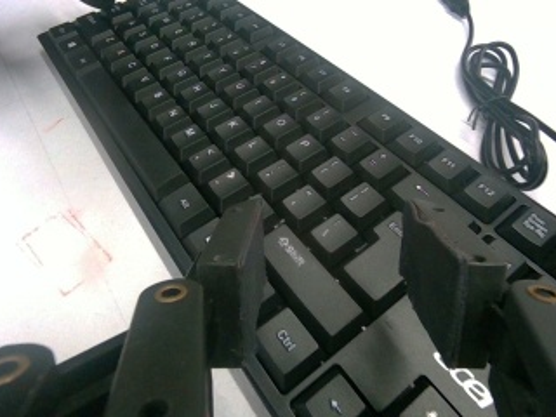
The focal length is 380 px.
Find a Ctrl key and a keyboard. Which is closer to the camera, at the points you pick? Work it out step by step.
Ctrl key: pixel (289, 351), depth ≈ 12.0 cm
Keyboard: pixel (231, 120), depth ≈ 18.4 cm
Depths: 12.0 < 18.4
Closer to the camera: Ctrl key
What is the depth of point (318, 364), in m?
0.121
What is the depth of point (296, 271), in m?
0.136
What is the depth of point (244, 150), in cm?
17.2
